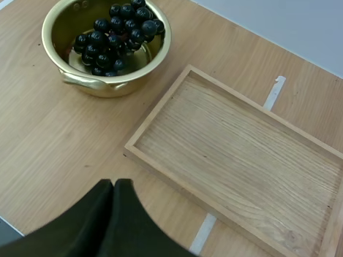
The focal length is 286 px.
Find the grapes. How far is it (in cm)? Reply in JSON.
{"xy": [115, 35], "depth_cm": 38.7}
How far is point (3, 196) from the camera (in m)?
0.328
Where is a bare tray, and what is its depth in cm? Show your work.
Location: (241, 154)
Endpoints: (159, 102), (342, 227)
Span in pixels = sqrt((342 - 159)^2 + (227 - 102)^2) = 222 px
Actual span: about 26.0 cm
Depth = focal length * actual span / span in pixels = 286 * 26.0 / 222 = 33.5 cm
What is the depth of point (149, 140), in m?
0.369
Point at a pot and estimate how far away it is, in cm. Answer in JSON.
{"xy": [83, 77], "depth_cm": 30.1}
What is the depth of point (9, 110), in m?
0.379
